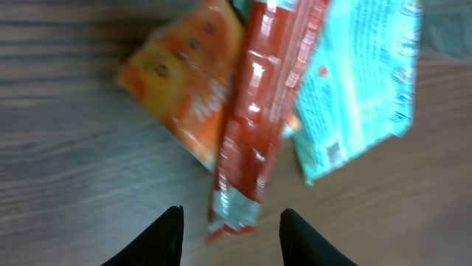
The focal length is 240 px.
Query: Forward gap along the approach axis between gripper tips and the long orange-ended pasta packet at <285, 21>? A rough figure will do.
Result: 1 in
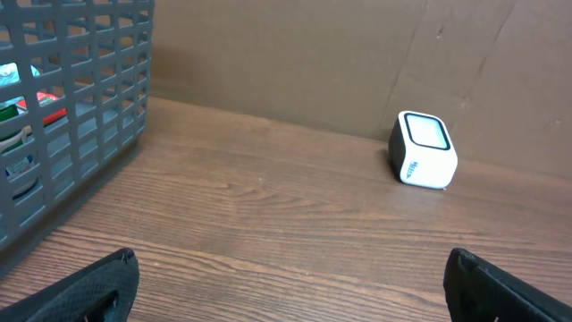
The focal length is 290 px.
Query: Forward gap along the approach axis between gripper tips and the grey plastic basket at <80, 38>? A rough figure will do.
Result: 7 in
